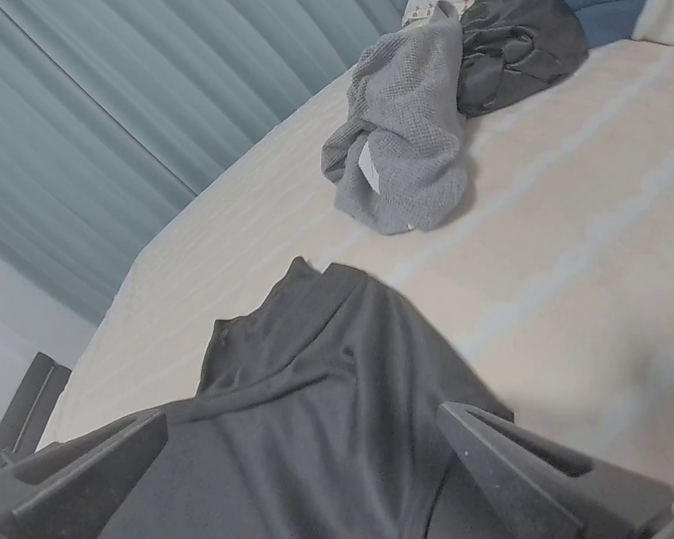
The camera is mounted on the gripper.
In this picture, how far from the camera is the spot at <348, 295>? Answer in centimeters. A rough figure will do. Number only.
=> 23
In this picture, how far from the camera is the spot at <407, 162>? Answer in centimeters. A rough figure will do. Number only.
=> 22
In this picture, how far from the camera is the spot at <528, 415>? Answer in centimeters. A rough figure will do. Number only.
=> 12
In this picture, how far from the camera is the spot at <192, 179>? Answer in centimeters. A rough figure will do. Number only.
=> 142
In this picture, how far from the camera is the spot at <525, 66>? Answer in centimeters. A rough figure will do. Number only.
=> 24
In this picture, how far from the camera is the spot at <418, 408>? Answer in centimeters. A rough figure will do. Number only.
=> 15
